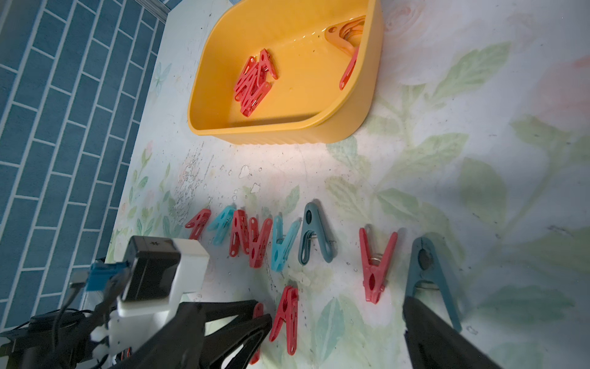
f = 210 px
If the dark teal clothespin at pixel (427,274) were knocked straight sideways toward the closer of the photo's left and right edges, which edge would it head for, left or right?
Right.

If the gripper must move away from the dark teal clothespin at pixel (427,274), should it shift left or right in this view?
Left.

